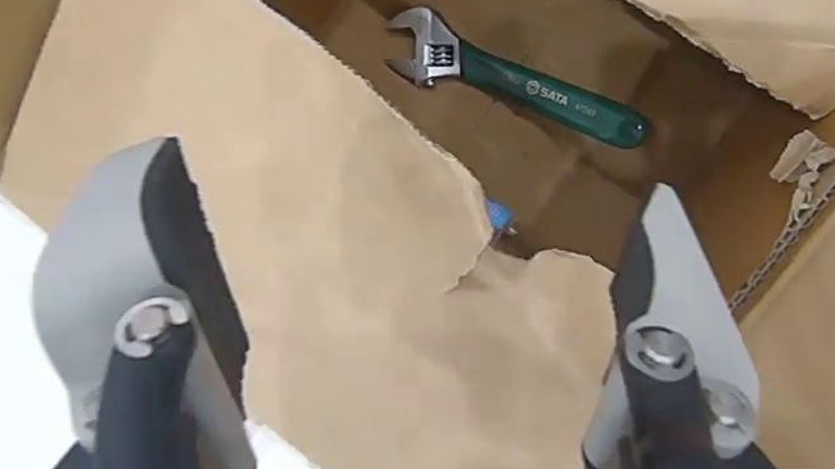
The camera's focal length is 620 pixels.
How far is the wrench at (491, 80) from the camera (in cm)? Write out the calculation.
True span: about 13.3 cm
Opposite edges: (415, 42), (627, 148)
Span in the image = sqrt((627 - 415)^2 + (148 - 42)^2) = 237 px
Distance = focal length * true span / span in the image = 620 * 13.3 / 237 = 34.8 cm
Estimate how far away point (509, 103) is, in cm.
35.4
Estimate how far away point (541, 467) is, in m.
0.19
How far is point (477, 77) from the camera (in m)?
0.35
